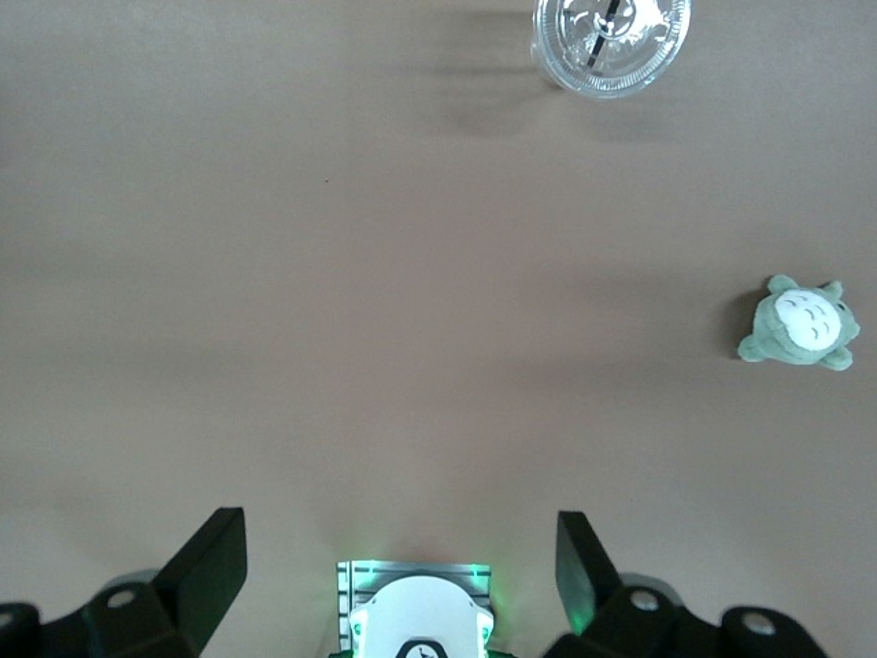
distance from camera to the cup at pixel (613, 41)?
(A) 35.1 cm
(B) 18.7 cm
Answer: A
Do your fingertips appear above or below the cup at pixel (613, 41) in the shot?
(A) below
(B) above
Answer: A
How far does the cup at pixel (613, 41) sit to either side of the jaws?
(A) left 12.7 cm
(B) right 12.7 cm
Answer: B
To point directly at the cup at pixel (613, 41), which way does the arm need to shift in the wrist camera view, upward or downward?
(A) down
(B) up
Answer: B
